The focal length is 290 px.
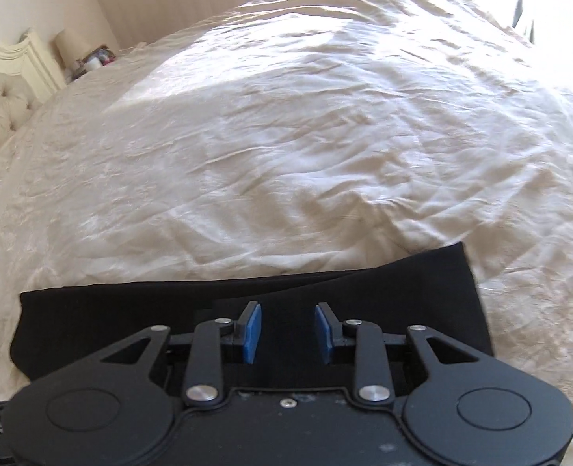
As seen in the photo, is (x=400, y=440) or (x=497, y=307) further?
(x=497, y=307)

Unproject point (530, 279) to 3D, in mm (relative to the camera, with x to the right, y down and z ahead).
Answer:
(229, 43, 203)

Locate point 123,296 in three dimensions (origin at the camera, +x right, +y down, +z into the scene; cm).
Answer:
(-18.1, 7.0, 28.6)

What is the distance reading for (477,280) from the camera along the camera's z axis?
0.746 ft

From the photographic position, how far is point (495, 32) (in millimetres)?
532

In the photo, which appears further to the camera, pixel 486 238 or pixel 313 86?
pixel 313 86

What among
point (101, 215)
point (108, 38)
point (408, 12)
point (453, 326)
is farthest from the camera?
point (108, 38)

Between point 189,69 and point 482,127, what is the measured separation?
735mm

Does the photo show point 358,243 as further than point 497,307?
Yes

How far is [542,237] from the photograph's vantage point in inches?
8.55

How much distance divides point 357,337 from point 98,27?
266.4 cm

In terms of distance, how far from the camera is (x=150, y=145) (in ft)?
1.577

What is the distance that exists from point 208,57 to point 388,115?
0.612 metres

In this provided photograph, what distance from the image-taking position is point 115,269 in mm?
328

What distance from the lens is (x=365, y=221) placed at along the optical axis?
11.11 inches

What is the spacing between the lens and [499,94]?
364mm

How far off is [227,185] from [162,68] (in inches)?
28.24

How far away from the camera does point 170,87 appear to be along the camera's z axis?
65.0cm

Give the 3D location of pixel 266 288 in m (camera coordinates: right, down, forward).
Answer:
(-0.018, 0.050, 0.266)

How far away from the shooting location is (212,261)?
0.999 feet

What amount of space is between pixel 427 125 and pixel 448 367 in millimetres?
371

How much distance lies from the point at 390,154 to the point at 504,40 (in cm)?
67.0

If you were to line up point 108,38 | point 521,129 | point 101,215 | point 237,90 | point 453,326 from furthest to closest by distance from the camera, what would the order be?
point 108,38 → point 237,90 → point 101,215 → point 521,129 → point 453,326
